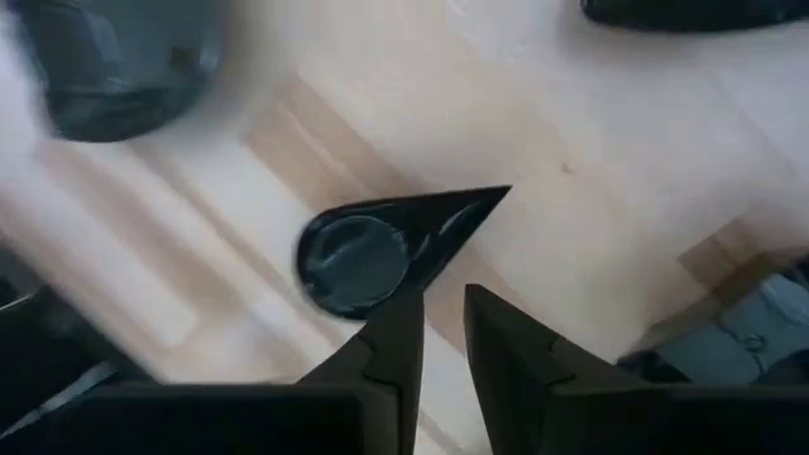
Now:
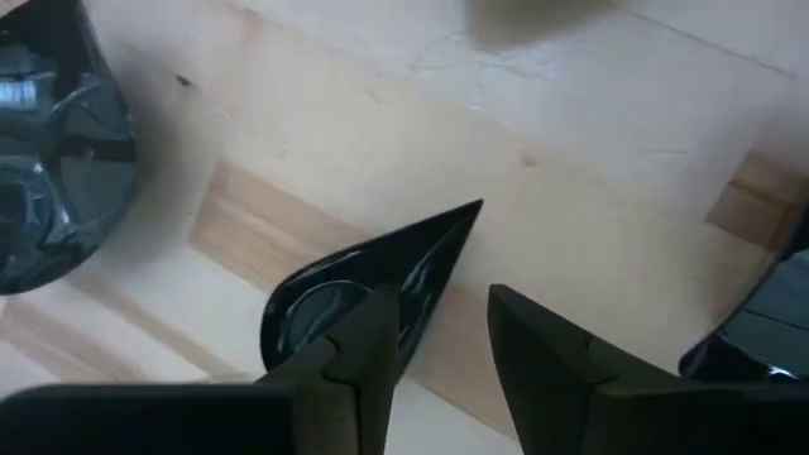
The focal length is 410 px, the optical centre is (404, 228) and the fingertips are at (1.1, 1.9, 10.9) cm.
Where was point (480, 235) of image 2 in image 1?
[501, 214]
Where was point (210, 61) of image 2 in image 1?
out of view
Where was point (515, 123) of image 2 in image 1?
[567, 131]
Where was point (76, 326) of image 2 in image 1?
[121, 180]
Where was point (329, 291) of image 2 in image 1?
[361, 223]
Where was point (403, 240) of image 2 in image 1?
[440, 203]
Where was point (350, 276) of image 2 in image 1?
[381, 217]
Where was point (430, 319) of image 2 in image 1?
[443, 270]
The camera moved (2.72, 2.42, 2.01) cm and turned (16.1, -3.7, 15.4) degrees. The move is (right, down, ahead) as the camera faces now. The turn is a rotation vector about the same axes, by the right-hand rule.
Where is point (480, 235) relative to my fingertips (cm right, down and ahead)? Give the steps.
In image 1: (501, 214)
Lens distortion: small
With the camera's turn undone = (501, 214) rotated by (-16.1, 3.7, -15.4) degrees = (540, 300)
Shift in y = 300 − 235 = 65 px
Pixels from centre = 300 − 228 = 72 px
Depth = (focal length × move down − pixels from centre × move ahead) / shift = (410 × 2.42 − 72 × 2.01) / 65 = (992.2 − 144.72) / 65 = 847.48 / 65 = 13.0 cm
Right of the camera = (x − centre x) × depth / focal length = (480 − 404) × 13.0 / 410 = 2.4 cm
Down from the camera = (y − centre y) × depth / focal length = (235 − 228) × 13.0 / 410 = 0.2 cm
Offset = (right, down, depth) − fingertips = (2.4, 0.2, 13.0) − (1.1, 1.9, 10.9) = (1.3, -1.7, 2.1) cm
If I closed now, would that point be between the fingertips? no
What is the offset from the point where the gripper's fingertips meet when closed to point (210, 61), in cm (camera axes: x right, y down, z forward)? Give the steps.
In image 1: out of view, so can't triangulate
Depth by eye ≈ 15.2 cm
Right of the camera ≈ -7.3 cm
Down from the camera ≈ -6.3 cm
Offset = (right, down, depth) − fingertips = (-7.3, -6.3, 15.2) − (1.1, 1.9, 10.9) = (-8.4, -8.2, 4.3) cm
If I closed now, would that point be between the fingertips? no
